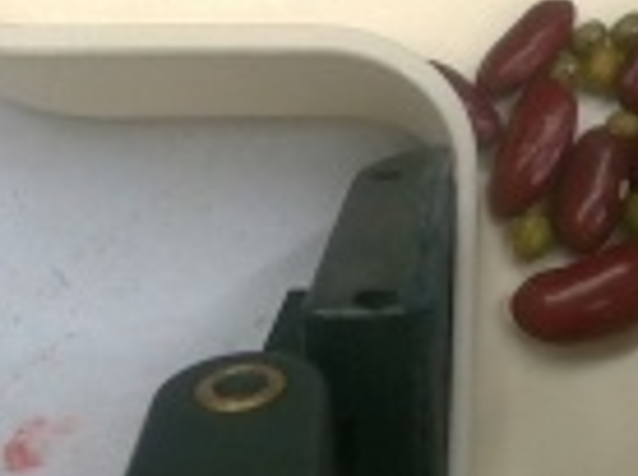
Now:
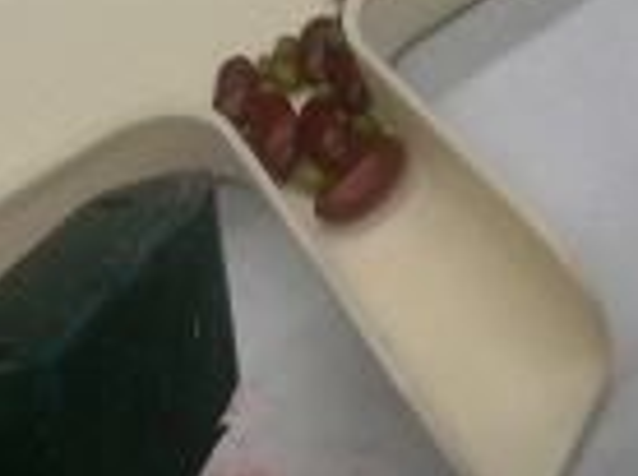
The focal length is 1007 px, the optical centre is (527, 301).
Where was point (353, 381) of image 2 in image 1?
hidden
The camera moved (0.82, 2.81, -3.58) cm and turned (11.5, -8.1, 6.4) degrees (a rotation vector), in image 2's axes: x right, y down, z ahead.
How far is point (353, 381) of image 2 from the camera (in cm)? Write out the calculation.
In image 1: hidden, so can't triangulate
Estimated depth ~ 14.4 cm
